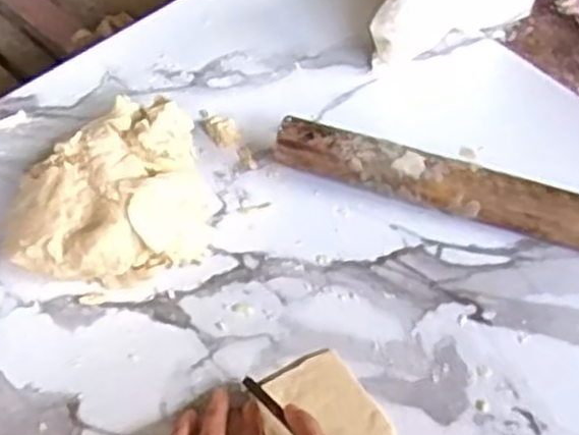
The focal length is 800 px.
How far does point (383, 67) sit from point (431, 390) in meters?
0.27

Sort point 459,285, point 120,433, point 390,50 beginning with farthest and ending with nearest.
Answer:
point 390,50 → point 459,285 → point 120,433

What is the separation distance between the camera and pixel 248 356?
50.2 cm

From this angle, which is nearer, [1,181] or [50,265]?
[50,265]

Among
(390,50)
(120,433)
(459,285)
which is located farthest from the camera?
(390,50)

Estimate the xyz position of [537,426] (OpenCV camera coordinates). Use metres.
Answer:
(0.142, 0.121, 0.484)

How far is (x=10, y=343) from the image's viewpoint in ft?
1.65

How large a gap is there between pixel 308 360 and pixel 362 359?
0.03 m

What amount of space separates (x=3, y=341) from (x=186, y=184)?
6.19 inches

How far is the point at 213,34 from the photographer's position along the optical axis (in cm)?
66.6

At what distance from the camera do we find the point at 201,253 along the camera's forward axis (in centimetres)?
54.1

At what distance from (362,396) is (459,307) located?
3.62 inches

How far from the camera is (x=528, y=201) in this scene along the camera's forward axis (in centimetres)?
53.9

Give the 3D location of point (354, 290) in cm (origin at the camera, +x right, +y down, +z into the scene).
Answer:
(4.1, 4.8, 53.1)

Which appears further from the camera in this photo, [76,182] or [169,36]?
[169,36]

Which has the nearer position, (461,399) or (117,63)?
(461,399)

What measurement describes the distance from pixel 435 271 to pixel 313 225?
0.09 metres

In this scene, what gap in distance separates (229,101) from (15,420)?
0.29 metres

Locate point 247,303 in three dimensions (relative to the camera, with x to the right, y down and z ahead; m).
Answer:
(-0.028, 0.056, 0.524)

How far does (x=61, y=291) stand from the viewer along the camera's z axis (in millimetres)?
525

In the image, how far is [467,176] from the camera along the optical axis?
543mm

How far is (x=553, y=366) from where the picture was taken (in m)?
0.51

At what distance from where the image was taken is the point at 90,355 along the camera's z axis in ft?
1.65
